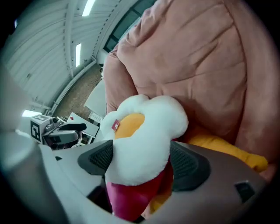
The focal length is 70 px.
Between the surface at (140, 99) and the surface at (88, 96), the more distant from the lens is the surface at (88, 96).
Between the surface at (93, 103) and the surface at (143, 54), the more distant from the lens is the surface at (93, 103).
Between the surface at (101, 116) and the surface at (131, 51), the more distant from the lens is the surface at (101, 116).
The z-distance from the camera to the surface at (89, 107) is 761 mm.
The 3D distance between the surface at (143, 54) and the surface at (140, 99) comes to 140 mm.
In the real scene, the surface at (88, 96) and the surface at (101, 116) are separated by 3569 mm, point to point.
